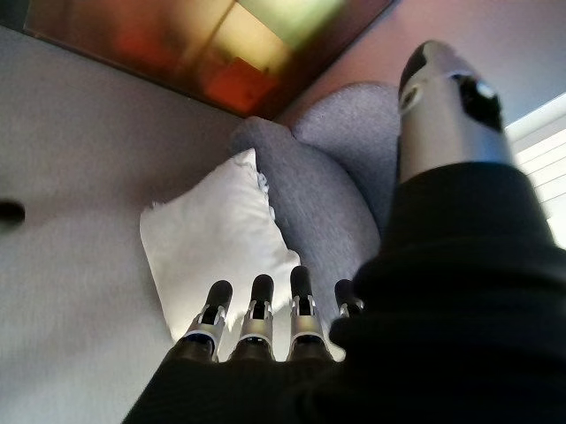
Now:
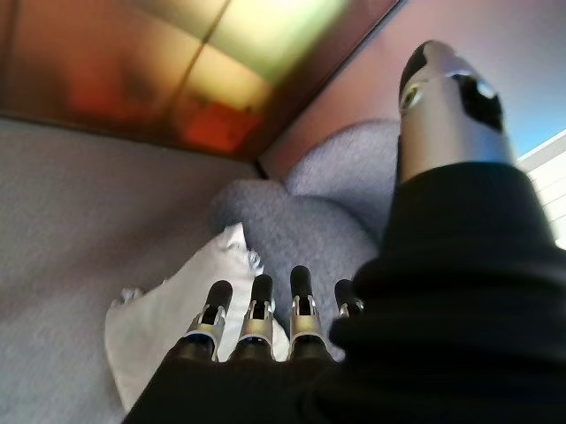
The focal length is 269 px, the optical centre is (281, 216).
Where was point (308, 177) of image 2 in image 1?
[312, 125]
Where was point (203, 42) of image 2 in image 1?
[233, 1]
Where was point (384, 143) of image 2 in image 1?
[380, 105]
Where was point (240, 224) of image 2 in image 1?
[253, 149]
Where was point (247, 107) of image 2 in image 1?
[265, 68]
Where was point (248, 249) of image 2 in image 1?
[258, 171]
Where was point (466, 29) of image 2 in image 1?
[469, 12]
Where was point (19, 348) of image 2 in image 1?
[78, 221]
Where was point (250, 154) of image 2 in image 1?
[263, 115]
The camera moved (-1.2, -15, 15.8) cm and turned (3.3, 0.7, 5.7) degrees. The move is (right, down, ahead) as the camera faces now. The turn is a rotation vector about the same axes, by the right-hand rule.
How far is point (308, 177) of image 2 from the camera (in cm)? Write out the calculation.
In image 1: (312, 125)
Lens distortion: small
Corrected for the turn = (312, 125) rotated by (-3.3, -0.7, -5.7) degrees = (300, 140)
Shift in y = 140 − 177 = -37 px
Pixels from centre = 140 − 216 = -76 px
Depth = (focal length × move down − pixels from centre × move ahead) / shift = (269 × (-15) − (-76) × 15.8) / (-37) = (-4035 − (-1200.8)) / (-37) = -2834.2 / (-37) = 76.6 cm
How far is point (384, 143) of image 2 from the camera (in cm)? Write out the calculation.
In image 1: (380, 105)
Lens distortion: small
Corrected for the turn = (380, 105) rotated by (-3.3, -0.7, -5.7) degrees = (364, 114)
Shift in y = 114 − 143 = -29 px
Pixels from centre = 114 − 216 = -102 px
Depth = (focal length × move down − pixels from centre × move ahead) / shift = (269 × (-15) − (-102) × 15.8) / (-29) = (-4035 − (-1611.6)) / (-29) = -2423.4 / (-29) = 83.6 cm
